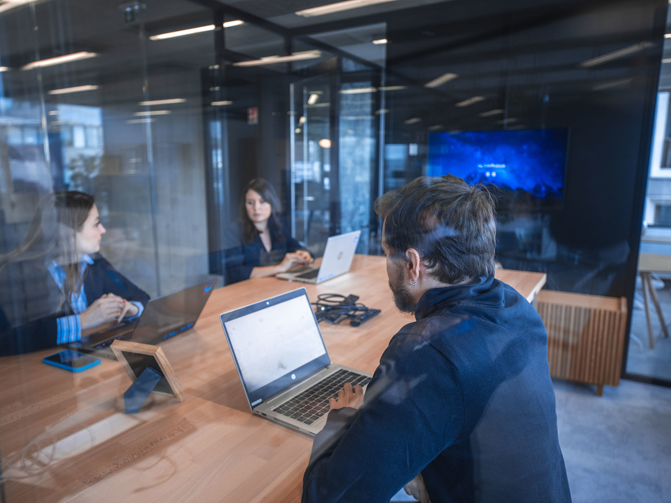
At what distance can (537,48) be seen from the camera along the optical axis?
3310 mm

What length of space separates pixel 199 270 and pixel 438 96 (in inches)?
96.3

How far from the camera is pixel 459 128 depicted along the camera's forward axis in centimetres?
367

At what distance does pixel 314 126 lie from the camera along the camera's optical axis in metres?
4.33

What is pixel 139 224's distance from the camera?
11.3 feet

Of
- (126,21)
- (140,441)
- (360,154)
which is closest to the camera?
(140,441)

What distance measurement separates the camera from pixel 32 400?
3.95 ft

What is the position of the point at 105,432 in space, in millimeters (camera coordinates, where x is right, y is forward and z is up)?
(-548, 1090, -432)

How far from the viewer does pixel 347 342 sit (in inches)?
65.6

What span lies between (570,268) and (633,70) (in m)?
1.33

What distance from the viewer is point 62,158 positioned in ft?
9.38

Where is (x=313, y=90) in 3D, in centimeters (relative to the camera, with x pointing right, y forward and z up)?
(-20, 427, 148)

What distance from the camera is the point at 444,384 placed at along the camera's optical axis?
816 mm

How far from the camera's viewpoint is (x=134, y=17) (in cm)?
320

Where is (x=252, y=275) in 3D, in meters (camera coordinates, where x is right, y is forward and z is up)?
(-0.49, 2.70, -0.14)

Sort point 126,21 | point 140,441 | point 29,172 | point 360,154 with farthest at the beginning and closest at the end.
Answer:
point 360,154
point 126,21
point 29,172
point 140,441

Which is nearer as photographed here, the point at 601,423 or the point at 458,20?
the point at 601,423

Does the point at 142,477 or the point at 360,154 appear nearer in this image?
the point at 142,477

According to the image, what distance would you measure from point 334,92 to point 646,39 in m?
2.39

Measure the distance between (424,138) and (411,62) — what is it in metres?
0.65

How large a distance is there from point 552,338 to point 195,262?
2791 millimetres

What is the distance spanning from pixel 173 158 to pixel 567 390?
3.32m

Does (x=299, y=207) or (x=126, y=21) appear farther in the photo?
(x=299, y=207)
